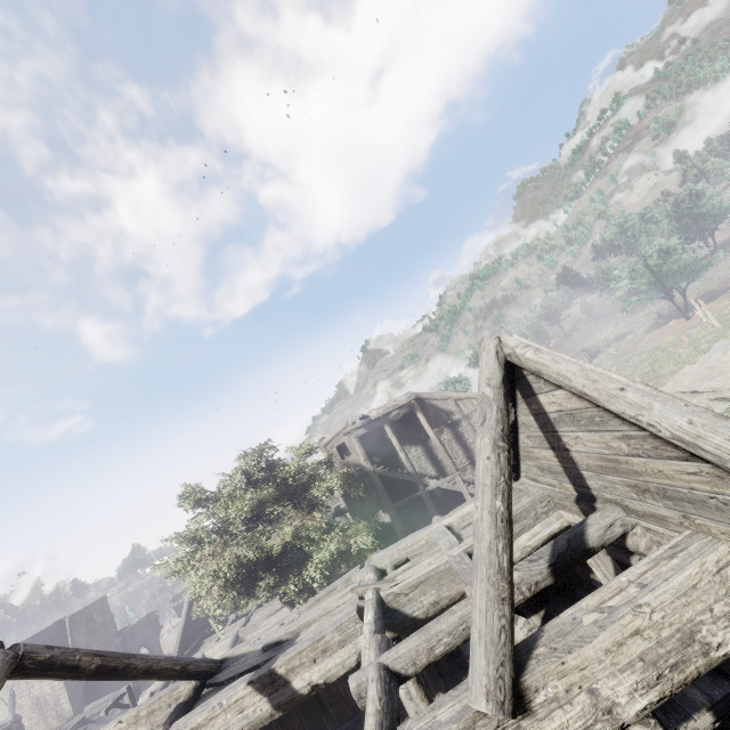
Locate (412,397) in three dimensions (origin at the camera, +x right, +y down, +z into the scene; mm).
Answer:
(3078, 2114, 23734)

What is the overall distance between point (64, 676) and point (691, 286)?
7918 centimetres

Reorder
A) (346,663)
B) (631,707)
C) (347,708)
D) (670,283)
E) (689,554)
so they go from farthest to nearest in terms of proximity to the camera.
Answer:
(670,283)
(347,708)
(346,663)
(689,554)
(631,707)

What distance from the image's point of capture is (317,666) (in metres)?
7.21

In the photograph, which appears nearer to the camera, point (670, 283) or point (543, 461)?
point (543, 461)

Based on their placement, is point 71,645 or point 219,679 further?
point 71,645

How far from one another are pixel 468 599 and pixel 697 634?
2643mm

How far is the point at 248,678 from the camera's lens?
7.35 metres

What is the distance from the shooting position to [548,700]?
362 cm

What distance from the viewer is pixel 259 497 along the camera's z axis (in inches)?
634

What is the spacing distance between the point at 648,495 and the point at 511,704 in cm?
300

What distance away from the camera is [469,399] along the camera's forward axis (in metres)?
25.8

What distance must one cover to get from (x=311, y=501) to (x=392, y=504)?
19.6 feet

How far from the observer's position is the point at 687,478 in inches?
153

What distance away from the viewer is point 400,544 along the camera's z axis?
9.92 metres

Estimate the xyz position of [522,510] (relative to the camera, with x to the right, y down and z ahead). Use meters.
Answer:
(3.32, 3.06, 7.67)

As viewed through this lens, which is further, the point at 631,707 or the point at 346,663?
the point at 346,663

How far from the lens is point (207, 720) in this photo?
709 centimetres

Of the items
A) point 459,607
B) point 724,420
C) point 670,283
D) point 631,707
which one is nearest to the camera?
point 724,420

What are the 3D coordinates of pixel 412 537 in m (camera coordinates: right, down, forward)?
(1.29, 4.72, 9.97)

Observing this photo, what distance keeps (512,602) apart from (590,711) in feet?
3.45

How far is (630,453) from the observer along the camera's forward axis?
4.59 meters

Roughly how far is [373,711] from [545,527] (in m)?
4.85
